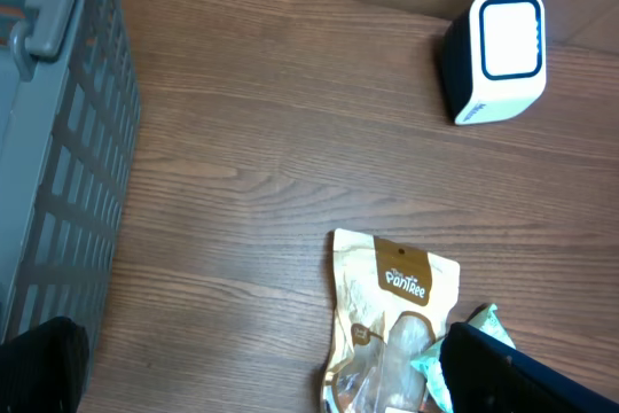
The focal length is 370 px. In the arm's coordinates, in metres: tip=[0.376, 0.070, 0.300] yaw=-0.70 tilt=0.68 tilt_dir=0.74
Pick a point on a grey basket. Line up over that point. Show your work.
Grey basket: at (46, 68)
Going straight down, the gripper lands at: (229, 303)
Offset right in the picture ≈ -0.084 m
Offset up in the picture ≈ 0.102 m
Picture right, in the arm's axes = (cos(yaw), sin(yaw)) = (cos(-0.70), sin(-0.70)) = (0.765, -0.644)
Picture up, in the arm's axes = (-sin(yaw), cos(yaw)) = (0.644, 0.765)
Move = offset right × picture right + offset up × picture up = -0.084 × (0.765, -0.644) + 0.102 × (0.644, 0.765) = (0.001, 0.132) m
Target = tip + move = (0.376, 0.070) + (0.001, 0.132) = (0.377, 0.202) m
Distance to move = √(0.001² + 0.132²) = 0.132 m
Lined up before moving (within 0.02 m)? 0.132 ≥ 0.02, so no
